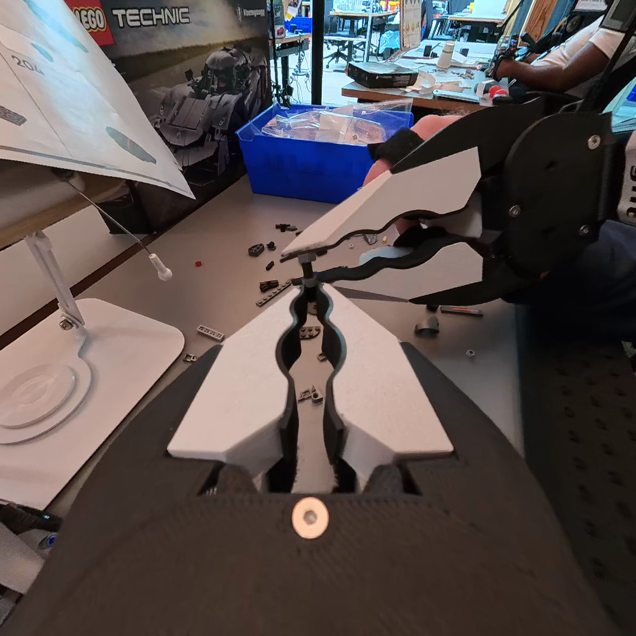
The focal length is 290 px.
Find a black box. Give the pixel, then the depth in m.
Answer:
[382, 75], 1.392 m

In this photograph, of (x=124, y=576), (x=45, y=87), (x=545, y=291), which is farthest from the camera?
(x=545, y=291)

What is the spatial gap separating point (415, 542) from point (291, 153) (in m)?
0.52

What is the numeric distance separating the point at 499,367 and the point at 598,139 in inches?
8.72

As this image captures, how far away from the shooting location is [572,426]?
0.24 metres

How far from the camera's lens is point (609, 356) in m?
0.29

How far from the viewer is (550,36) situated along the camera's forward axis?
1.62 m

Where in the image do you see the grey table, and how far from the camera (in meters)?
(209, 281), 0.376 meters

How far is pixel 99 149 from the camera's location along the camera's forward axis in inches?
7.42

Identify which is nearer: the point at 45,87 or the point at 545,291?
the point at 45,87

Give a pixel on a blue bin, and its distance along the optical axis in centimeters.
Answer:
[304, 174], 49.3 centimeters

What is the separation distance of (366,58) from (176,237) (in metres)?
6.01

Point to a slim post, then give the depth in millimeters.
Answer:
(51, 270), 234 millimeters

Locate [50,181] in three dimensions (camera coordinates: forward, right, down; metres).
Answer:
(0.172, -0.162, -0.082)

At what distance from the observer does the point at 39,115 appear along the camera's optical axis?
0.16 m

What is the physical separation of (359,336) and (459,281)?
0.09 meters

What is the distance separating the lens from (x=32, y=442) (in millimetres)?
233

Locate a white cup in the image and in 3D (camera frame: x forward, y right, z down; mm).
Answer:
(448, 52), at (1830, 813, -1662)

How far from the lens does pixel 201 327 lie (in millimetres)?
319

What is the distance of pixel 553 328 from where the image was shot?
0.30m

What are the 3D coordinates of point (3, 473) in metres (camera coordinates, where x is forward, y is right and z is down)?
(0.217, -0.240, 0.119)

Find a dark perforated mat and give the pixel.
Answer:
(584, 439)
